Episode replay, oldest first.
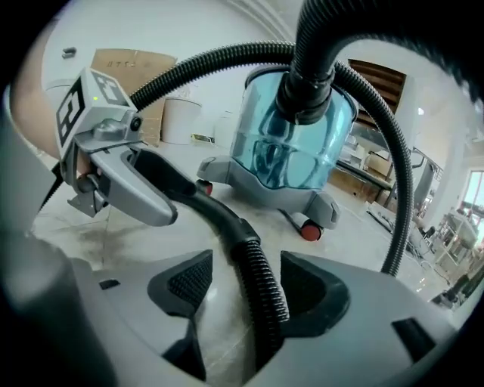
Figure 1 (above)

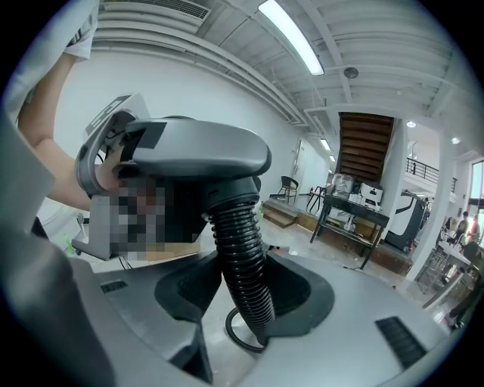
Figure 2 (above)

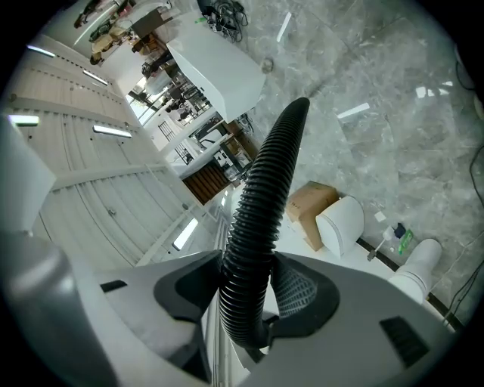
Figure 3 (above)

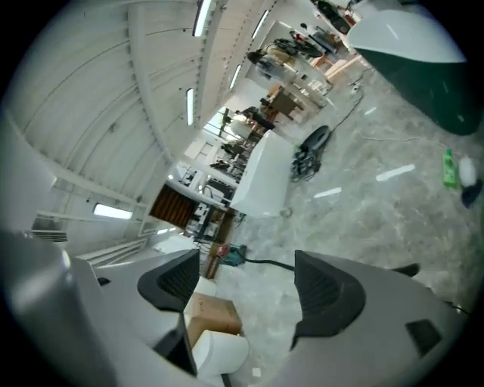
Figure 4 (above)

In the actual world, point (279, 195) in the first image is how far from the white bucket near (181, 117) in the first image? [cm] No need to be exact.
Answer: 113 centimeters.
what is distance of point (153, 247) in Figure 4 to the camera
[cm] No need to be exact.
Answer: 390 centimeters.
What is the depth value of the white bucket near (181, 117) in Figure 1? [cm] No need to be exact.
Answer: 84 centimeters.
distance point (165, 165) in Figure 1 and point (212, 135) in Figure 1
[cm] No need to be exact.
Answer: 189 centimeters.
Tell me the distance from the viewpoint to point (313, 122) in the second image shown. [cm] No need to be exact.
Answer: 256 centimeters.
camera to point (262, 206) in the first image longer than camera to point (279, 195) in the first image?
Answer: Yep.
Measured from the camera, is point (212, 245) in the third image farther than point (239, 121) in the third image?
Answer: Yep.
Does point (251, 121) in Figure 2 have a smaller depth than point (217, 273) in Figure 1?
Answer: Nope.
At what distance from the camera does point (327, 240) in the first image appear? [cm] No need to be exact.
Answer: 25 centimeters.
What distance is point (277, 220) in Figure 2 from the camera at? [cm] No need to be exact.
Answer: 227 centimeters.
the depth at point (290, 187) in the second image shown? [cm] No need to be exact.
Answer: 306 centimeters.
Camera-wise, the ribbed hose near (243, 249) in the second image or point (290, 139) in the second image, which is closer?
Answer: The ribbed hose near (243, 249) in the second image.
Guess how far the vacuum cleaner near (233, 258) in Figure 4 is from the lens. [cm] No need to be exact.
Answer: 183 centimeters.
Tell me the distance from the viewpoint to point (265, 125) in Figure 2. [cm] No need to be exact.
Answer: 241 centimeters.
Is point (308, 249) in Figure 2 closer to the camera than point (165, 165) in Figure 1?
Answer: Nope.
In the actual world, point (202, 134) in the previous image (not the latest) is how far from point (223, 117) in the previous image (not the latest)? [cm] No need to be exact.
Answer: 259 centimeters.
